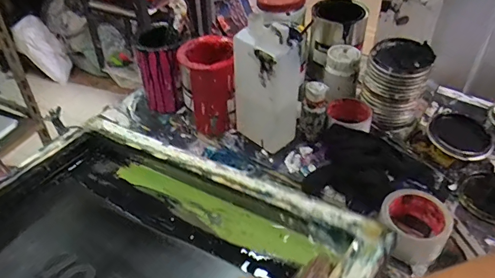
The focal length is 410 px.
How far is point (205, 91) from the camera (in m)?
0.697
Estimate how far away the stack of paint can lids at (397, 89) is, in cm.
72.8
